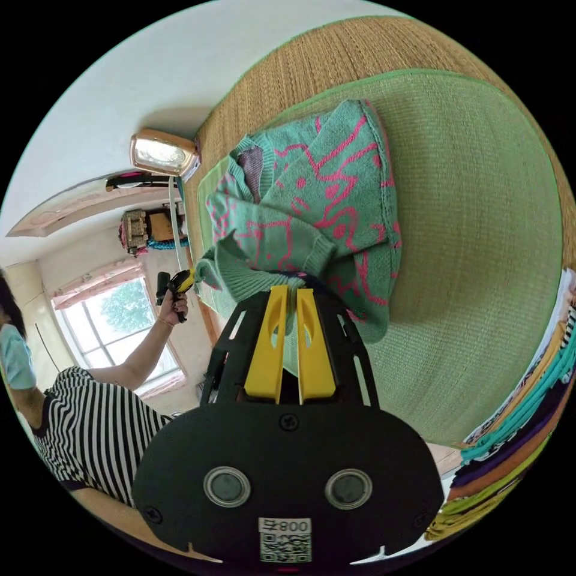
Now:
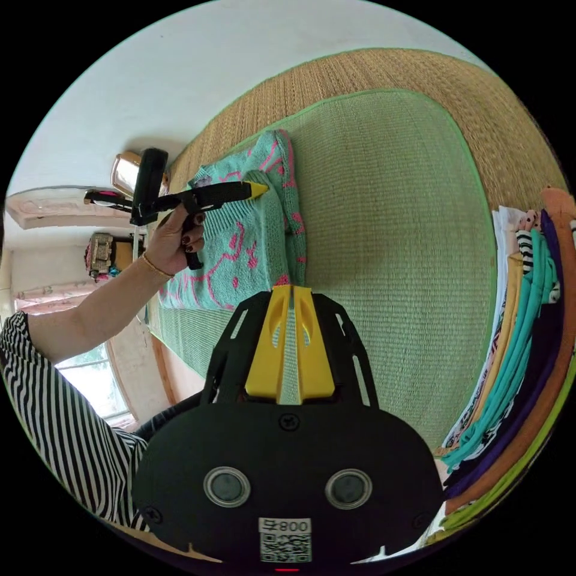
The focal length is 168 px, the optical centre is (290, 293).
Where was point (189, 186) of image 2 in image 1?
[231, 159]
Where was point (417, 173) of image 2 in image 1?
[521, 209]
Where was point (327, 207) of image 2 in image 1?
[430, 220]
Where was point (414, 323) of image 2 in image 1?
[479, 350]
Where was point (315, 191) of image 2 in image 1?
[416, 195]
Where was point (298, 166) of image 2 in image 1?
[392, 153]
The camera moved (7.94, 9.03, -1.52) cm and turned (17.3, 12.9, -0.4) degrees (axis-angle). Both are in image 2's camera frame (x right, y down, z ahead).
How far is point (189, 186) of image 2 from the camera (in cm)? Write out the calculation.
Match in image 1: (231, 159)
Lens distortion: too large to triangulate
Depth ≈ 40.7 cm
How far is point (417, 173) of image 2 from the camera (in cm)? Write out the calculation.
Match in image 1: (521, 209)
Lens distortion: too large to triangulate
Depth ≈ 14.9 cm
